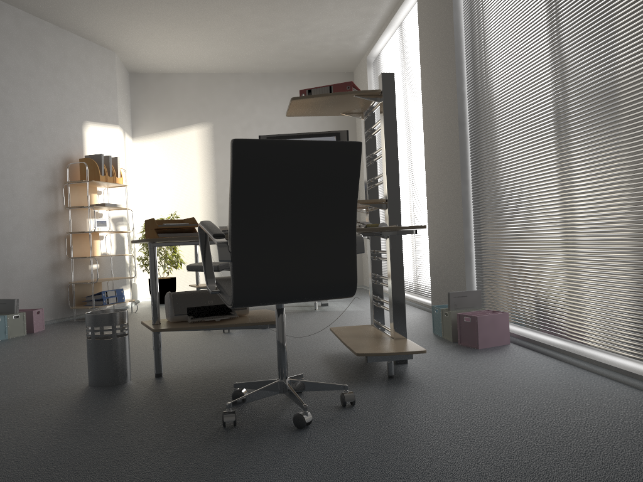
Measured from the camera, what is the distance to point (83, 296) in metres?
5.76

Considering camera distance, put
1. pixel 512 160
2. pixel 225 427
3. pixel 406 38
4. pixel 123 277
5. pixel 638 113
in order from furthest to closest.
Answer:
pixel 123 277 → pixel 406 38 → pixel 512 160 → pixel 638 113 → pixel 225 427

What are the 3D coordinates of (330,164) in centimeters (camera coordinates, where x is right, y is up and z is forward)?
(3, 28, 203)

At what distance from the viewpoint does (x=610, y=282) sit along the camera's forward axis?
2.62 m

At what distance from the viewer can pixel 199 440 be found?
6.44 ft

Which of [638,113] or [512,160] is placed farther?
[512,160]

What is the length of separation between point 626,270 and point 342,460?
1624mm

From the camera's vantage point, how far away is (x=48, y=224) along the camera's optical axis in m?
5.45

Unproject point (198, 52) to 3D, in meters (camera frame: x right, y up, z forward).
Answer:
(-1.46, 2.25, 6.63)

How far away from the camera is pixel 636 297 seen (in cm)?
246

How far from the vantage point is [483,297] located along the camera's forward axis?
4025mm

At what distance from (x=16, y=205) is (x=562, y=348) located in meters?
4.70

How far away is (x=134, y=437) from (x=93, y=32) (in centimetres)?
512

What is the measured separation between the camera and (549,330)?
3.17 metres

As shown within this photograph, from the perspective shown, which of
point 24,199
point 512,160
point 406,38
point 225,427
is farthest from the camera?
point 406,38

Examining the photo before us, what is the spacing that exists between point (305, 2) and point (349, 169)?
3.90 meters

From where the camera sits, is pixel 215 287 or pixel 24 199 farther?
pixel 24 199

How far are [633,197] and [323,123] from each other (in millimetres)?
5561

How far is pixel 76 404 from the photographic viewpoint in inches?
98.4

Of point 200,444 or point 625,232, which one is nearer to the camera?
point 200,444

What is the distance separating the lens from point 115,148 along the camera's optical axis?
21.1 ft

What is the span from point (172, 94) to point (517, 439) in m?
6.65

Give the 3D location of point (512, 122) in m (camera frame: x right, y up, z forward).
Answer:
(1.20, 0.74, 3.48)
